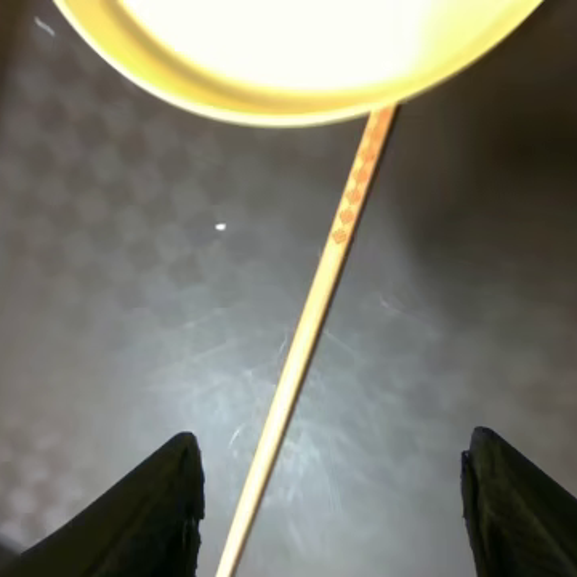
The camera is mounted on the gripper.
Gripper needs clearance from the yellow plate at pixel x=282, y=50. Right or left? Format: JSON
=> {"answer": "right"}
Based on this camera view, which vertical direction (up or down) moves the gripper away from the yellow plate at pixel x=282, y=50? Format: JSON
=> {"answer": "down"}
Would the fingertips end up beyond the yellow plate at pixel x=282, y=50 if the gripper moved forward exactly 30cm? Format: JSON
=> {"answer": true}
